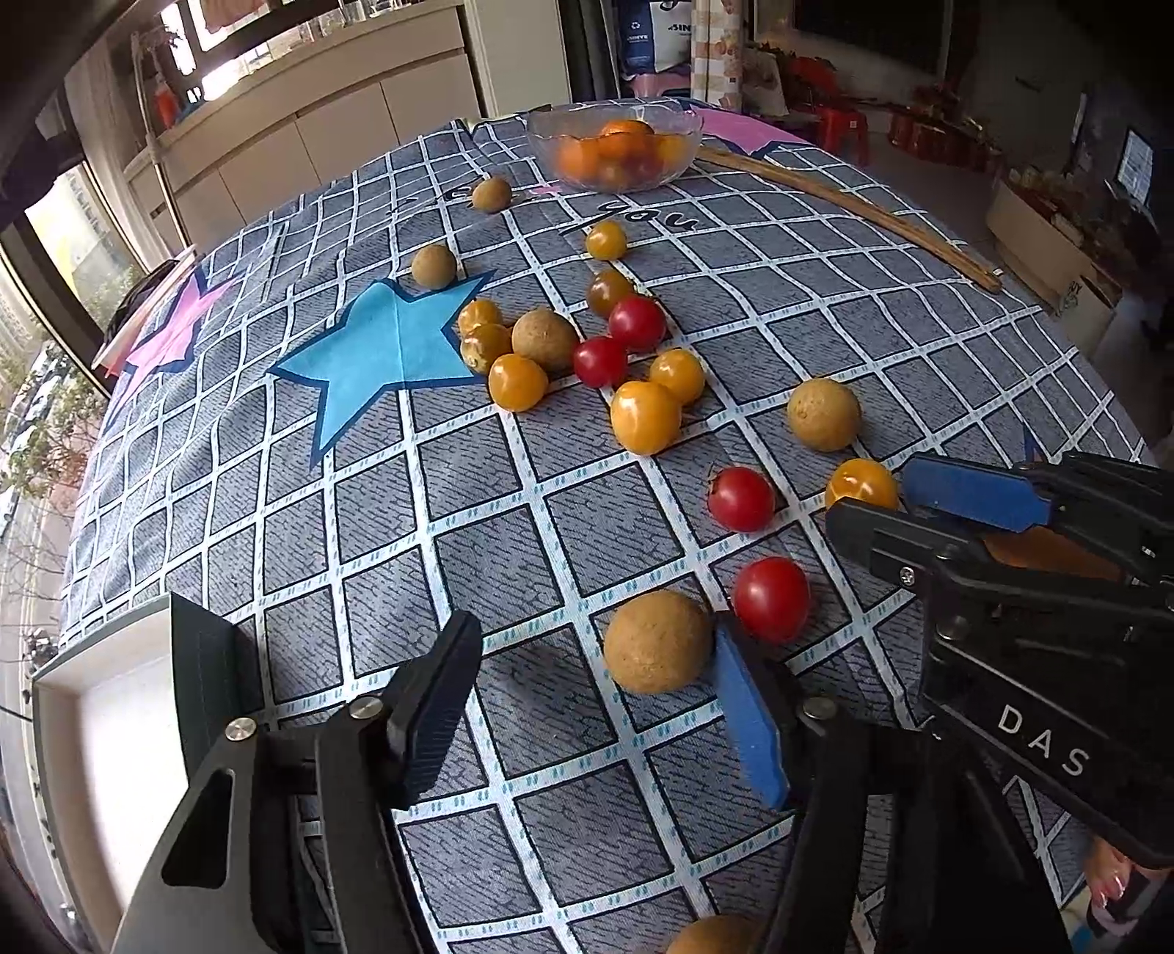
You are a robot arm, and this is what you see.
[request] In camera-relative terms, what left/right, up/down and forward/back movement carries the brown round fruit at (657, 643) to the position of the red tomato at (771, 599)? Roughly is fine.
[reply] 0.03 metres right, then 0.01 metres up, then 0.01 metres forward.
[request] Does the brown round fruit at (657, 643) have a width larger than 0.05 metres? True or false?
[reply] False.
